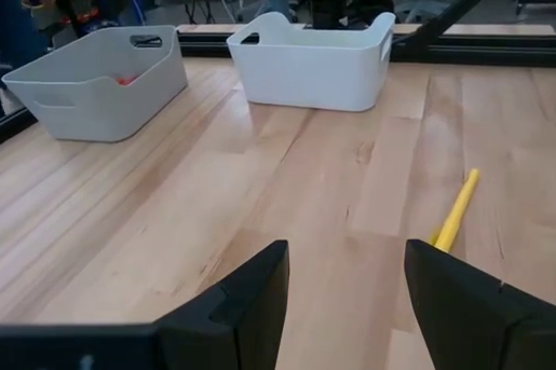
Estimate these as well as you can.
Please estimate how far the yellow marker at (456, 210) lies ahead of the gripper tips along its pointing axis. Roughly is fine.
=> Still 17 cm.
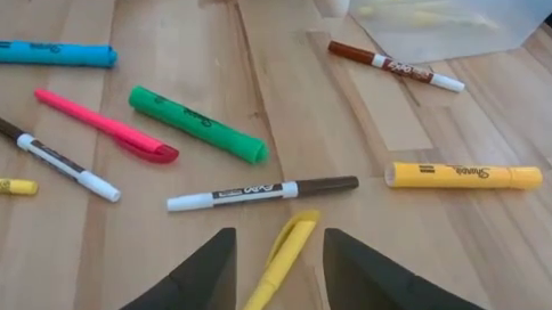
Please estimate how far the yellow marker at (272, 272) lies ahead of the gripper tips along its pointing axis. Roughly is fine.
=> Still 9 cm.
